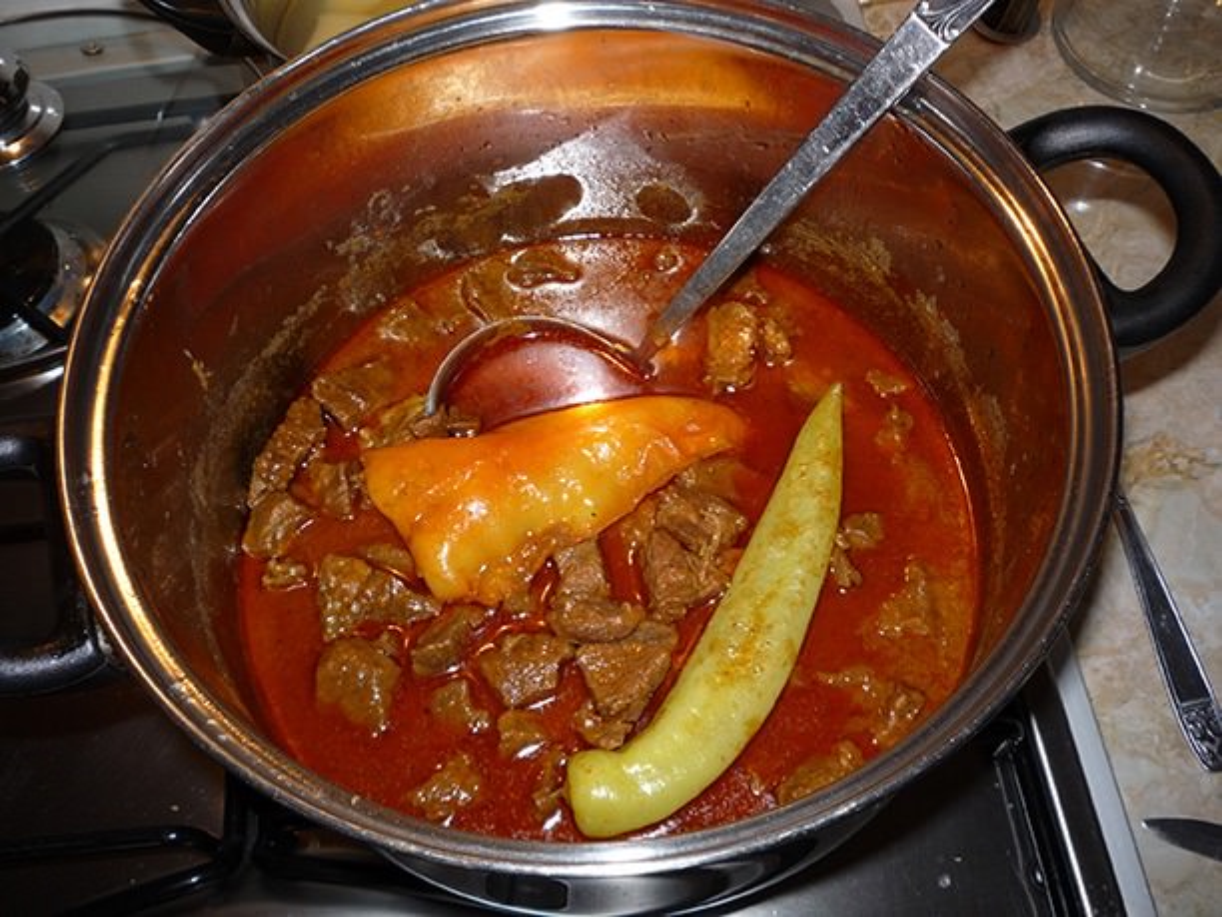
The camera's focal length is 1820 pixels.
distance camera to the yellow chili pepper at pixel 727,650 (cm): 54.5
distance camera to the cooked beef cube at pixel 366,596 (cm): 57.7
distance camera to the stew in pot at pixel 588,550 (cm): 57.6
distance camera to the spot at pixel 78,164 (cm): 68.3
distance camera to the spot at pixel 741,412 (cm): 61.6
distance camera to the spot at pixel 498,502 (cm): 57.3
